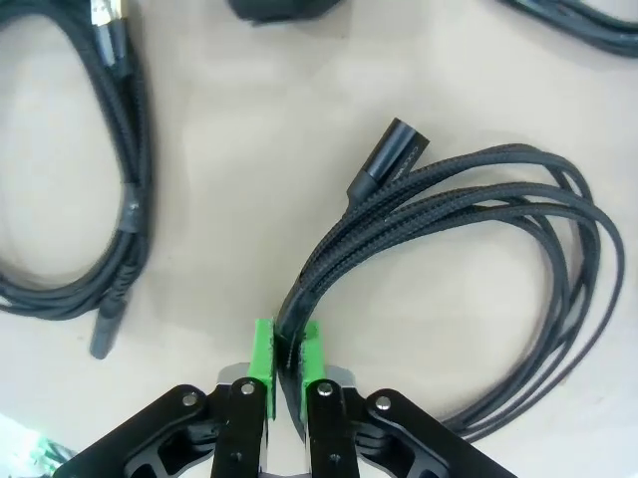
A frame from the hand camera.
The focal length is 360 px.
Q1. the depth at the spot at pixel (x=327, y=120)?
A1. 0.122 m

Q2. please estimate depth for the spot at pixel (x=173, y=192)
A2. 0.134 m

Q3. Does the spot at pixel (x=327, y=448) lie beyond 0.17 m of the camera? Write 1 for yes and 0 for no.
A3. 0

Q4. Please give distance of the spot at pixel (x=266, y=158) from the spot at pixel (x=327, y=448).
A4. 0.097 m

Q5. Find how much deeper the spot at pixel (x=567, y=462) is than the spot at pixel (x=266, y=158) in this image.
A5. 0.101 m

